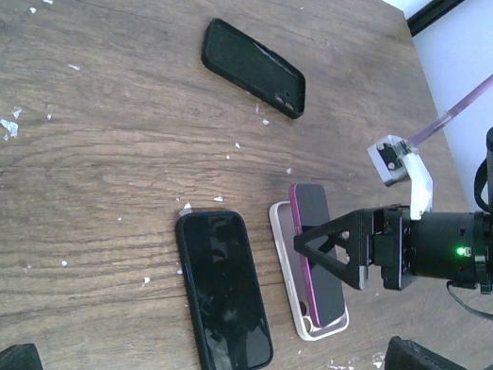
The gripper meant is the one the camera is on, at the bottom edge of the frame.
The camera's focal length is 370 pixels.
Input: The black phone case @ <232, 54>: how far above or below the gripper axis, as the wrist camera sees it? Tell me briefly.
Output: Around 7.7 centimetres up, I think.
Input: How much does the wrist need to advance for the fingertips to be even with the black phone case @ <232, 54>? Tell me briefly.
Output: 42.0 centimetres from the fingertips.
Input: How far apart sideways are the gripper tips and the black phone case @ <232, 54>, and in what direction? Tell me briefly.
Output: 2.6 centimetres to the right or so.
